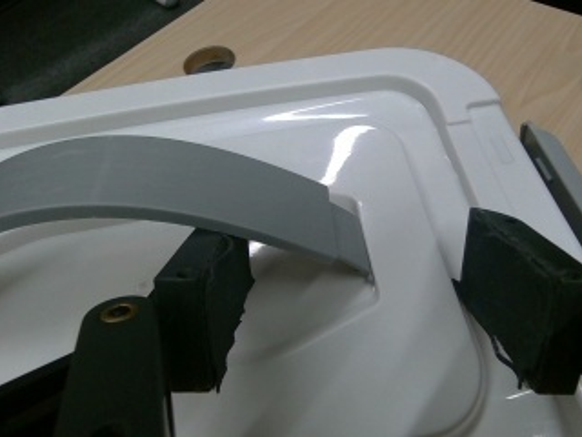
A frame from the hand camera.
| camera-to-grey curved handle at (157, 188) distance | 3.2 inches |
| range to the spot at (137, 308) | 2.7 inches |
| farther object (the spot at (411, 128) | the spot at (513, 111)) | the spot at (513, 111) |
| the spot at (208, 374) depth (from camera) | 2.9 inches |
